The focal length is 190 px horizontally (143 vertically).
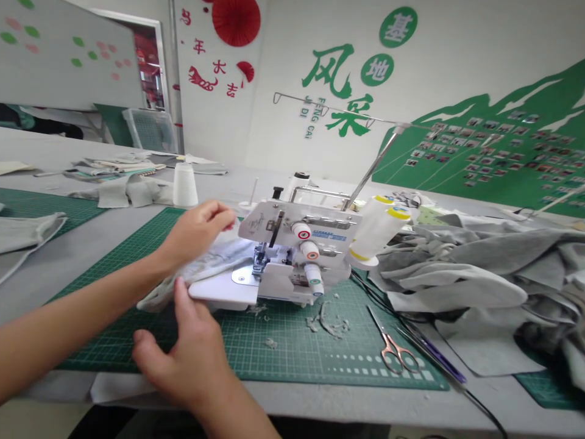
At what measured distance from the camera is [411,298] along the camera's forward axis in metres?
0.41

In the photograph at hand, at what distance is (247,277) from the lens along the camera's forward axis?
269 mm

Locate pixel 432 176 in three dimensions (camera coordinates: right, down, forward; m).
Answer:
(2.461, -1.015, 3.621)

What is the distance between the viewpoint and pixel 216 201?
0.25 meters

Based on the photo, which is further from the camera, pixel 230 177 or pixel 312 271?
pixel 230 177

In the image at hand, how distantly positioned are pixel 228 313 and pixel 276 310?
8.3cm

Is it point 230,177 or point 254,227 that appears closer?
point 254,227

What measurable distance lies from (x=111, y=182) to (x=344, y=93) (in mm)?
2868

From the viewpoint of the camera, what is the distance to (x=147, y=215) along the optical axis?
1.658ft

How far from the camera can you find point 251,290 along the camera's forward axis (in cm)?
25.3

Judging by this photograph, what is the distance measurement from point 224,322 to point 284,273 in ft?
0.47

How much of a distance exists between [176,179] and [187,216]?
0.40 metres

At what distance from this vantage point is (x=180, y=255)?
193mm

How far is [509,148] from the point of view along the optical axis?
3183 millimetres

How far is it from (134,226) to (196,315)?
399 millimetres

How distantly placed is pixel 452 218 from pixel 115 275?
0.76 meters

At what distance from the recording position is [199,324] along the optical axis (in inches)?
8.08

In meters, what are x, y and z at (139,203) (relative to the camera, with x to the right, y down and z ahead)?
(-0.477, -0.067, 0.540)

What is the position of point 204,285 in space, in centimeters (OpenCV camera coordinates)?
(-11.8, 11.6, 24.1)

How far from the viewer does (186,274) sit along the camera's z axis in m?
0.25
